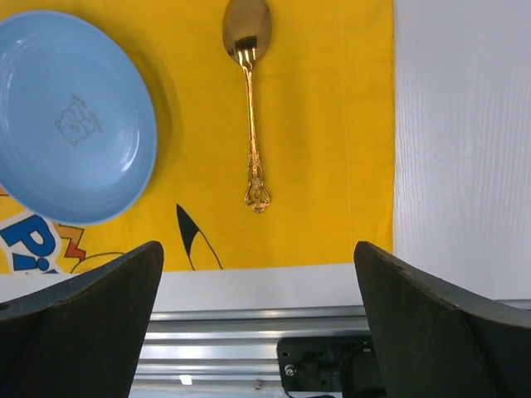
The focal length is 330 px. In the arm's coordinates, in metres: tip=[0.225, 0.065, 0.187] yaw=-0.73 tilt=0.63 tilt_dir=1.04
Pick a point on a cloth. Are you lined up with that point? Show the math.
Cloth: pixel (325, 84)
Going straight down, the gripper lands at: (286, 177)
Error right in the image ≈ 0.034 m
Error up in the image ≈ 0.085 m
Image right, in the arm's axes = (cos(yaw), sin(yaw)) = (cos(-0.73), sin(-0.73)) = (0.745, -0.667)
Image up, in the arm's axes = (-sin(yaw), cos(yaw)) = (0.667, 0.745)
Move = error right × image right + error up × image up = 0.034 × (0.745, -0.667) + 0.085 × (0.667, 0.745) = (0.082, 0.041) m
Target = tip + move = (0.225, 0.065) + (0.082, 0.041) = (0.307, 0.106) m
Distance to move = √(0.082² + 0.041²) = 0.092 m
Lined up (within 0.02 m)? 0.092 ≥ 0.02, so no
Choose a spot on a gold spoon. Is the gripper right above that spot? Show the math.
Gold spoon: pixel (247, 16)
Going straight down, the gripper lands at: (286, 177)
Error right in the image ≈ -0.035 m
Error up in the image ≈ 0.140 m
Image right, in the arm's axes = (cos(yaw), sin(yaw)) = (cos(-0.73), sin(-0.73)) = (0.745, -0.667)
Image up, in the arm's axes = (-sin(yaw), cos(yaw)) = (0.667, 0.745)
Move = error right × image right + error up × image up = -0.035 × (0.745, -0.667) + 0.140 × (0.667, 0.745) = (0.067, 0.128) m
Target = tip + move = (0.225, 0.065) + (0.067, 0.128) = (0.292, 0.193) m
Distance to move = √(0.067² + 0.128²) = 0.144 m
Lined up (within 0.02 m)? 0.144 ≥ 0.02, so no
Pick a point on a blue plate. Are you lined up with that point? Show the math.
Blue plate: pixel (78, 128)
Going straight down, the gripper lands at: (286, 177)
Error right in the image ≈ -0.213 m
Error up in the image ≈ 0.046 m
Image right, in the arm's axes = (cos(yaw), sin(yaw)) = (cos(-0.73), sin(-0.73)) = (0.745, -0.667)
Image up, in the arm's axes = (-sin(yaw), cos(yaw)) = (0.667, 0.745)
Move = error right × image right + error up × image up = -0.213 × (0.745, -0.667) + 0.046 × (0.667, 0.745) = (-0.128, 0.176) m
Target = tip + move = (0.225, 0.065) + (-0.128, 0.176) = (0.097, 0.241) m
Distance to move = √((-0.128)² + 0.176²) = 0.218 m
Lined up (within 0.02 m)? 0.218 ≥ 0.02, so no
